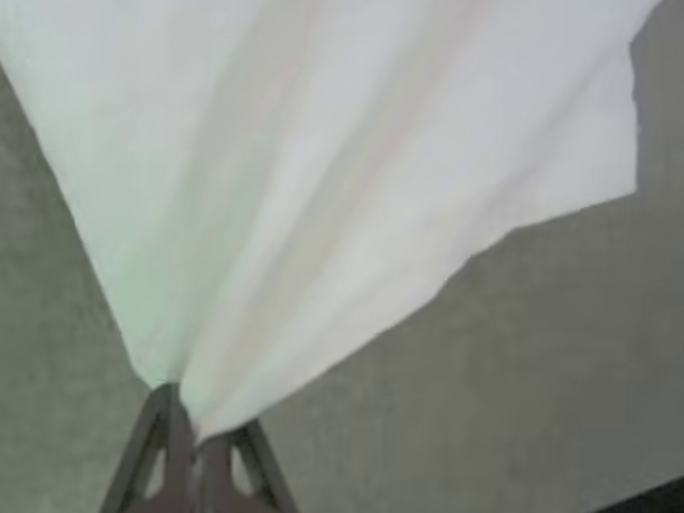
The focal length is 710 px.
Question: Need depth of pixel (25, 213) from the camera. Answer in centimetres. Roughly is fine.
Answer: It's about 15 centimetres away.

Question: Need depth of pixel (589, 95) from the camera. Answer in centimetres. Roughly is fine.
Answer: It's about 18 centimetres away.

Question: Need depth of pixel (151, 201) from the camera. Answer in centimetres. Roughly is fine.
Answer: It's about 15 centimetres away.

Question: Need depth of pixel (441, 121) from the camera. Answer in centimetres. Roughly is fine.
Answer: It's about 16 centimetres away.

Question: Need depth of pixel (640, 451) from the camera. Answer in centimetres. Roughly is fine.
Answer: It's about 21 centimetres away.

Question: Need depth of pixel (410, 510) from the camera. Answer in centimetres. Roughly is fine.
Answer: It's about 19 centimetres away.

